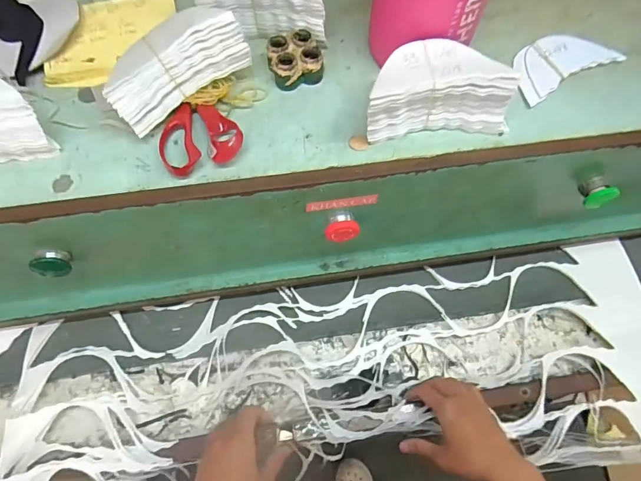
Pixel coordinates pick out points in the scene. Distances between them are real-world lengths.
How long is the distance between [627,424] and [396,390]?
326 millimetres

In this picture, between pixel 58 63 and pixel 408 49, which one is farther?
pixel 58 63

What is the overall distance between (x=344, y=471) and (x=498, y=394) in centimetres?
85.8

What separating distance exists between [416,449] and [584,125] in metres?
0.434

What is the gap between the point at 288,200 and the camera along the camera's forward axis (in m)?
0.432

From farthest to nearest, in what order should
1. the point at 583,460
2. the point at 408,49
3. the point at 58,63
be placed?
the point at 583,460 > the point at 58,63 > the point at 408,49

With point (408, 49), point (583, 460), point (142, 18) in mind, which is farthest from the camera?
point (583, 460)

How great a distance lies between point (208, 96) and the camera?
0.433m

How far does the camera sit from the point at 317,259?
58.5 centimetres

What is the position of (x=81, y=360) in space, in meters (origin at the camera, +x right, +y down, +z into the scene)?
(-0.340, 0.171, 0.587)

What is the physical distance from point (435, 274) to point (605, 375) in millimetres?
277

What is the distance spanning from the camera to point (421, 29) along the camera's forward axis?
16.74 inches

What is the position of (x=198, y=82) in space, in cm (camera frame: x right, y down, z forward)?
(-12.8, -16.6, 43.2)

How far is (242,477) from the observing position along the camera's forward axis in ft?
1.502

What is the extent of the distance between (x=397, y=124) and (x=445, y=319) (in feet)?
1.086

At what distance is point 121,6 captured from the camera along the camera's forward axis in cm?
50.2

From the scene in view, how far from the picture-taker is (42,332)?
0.590 m

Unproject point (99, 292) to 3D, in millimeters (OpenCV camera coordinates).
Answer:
(-292, 68, 544)

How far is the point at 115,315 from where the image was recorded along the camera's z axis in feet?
1.976

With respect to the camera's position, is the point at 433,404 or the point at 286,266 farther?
the point at 286,266

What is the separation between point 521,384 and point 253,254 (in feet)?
1.390

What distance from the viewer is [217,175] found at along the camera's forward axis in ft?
1.359

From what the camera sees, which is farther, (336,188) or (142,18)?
(142,18)
